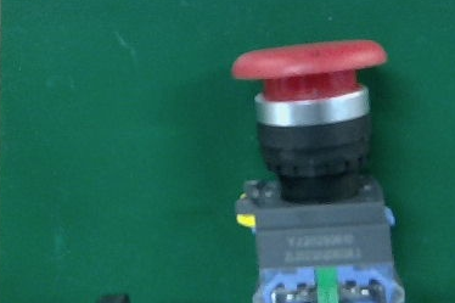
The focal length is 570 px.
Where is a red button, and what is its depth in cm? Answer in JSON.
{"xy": [313, 69], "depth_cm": 13.9}
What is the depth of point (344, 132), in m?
0.14
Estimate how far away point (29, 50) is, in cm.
16.2
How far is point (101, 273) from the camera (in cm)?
16.7
